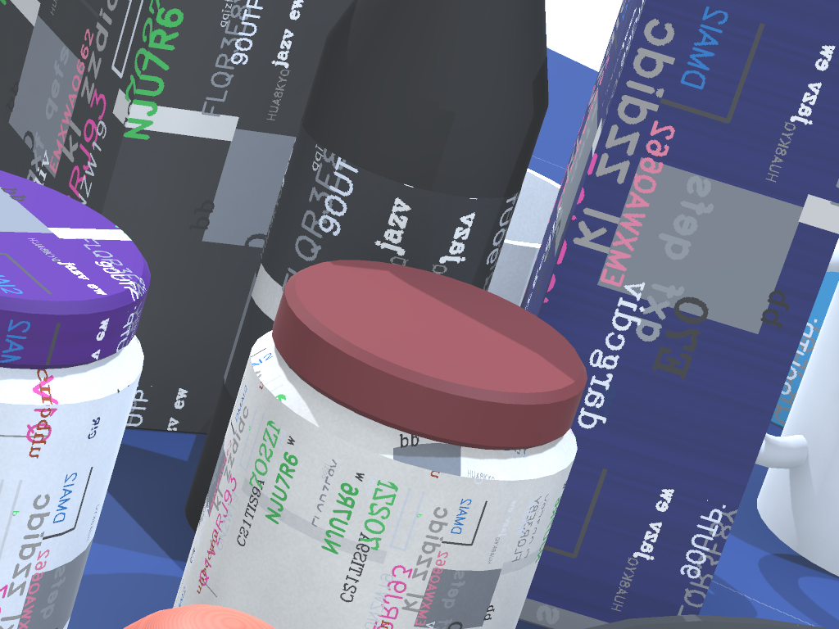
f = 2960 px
The real-world distance between the jar at (x=388, y=457) and the spot at pixel (x=216, y=17) is approximately 174 mm.
Measured from the camera, the jar at (x=388, y=457) is 673 mm away.
In this photo, of the spot at pixel (x=418, y=462) and the spot at pixel (x=551, y=16), the one closer to the camera is the spot at pixel (x=418, y=462).
Measured from the camera, the spot at pixel (x=142, y=42) is 795 mm away.
Relative to the camera, the spot at pixel (x=216, y=17) sits at a depth of 797 mm.
